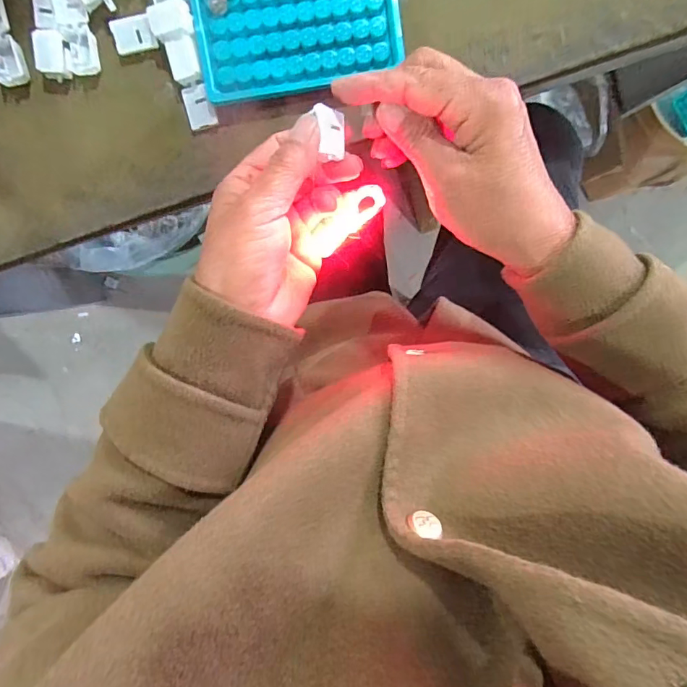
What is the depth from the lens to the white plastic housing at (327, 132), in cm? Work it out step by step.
Edge pixels: (321, 103), (333, 161)
Real span across the line of sight ≈ 3.3 cm
Apparent span = √((333 - 321)² + (161 - 103)²) = 59 px
Focal length ≈ 450 px
Depth = focal length · real span / apparent span = 450 · 3.3 / 59 = 25.2 cm
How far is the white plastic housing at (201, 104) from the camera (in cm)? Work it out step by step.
Edge pixels: (192, 85), (205, 130)
Real span across the line of sight ≈ 3.1 cm
Apparent span = √((205 - 192)² + (130 - 85)²) = 47 px
Depth = focal length · real span / apparent span = 450 · 3.1 / 47 = 29.7 cm
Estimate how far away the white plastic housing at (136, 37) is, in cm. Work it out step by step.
Edge pixels: (115, 48), (156, 38)
Real span across the line of sight ≈ 2.7 cm
Apparent span = √((156 - 115)² + (48 - 38)²) = 42 px
Depth = focal length · real span / apparent span = 450 · 2.7 / 42 = 28.9 cm
